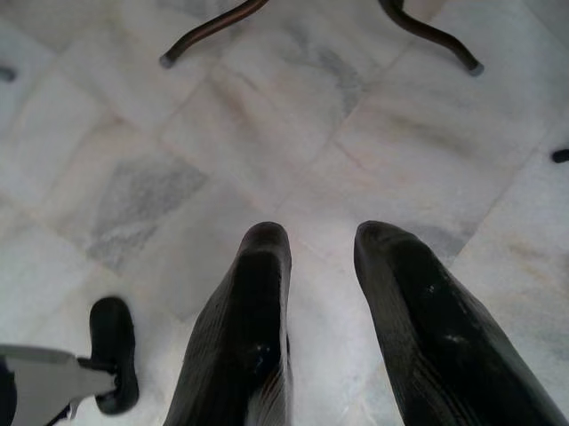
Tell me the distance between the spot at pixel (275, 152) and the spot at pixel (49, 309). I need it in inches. approximately 19.7 in
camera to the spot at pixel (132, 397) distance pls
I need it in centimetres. approximately 58.2 cm
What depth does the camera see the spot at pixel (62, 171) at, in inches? approximately 26.8 in
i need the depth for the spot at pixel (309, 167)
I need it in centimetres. approximately 69.2 cm
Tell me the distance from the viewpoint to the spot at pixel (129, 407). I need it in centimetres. approximately 58.4 cm
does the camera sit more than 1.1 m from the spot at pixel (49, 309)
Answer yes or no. no
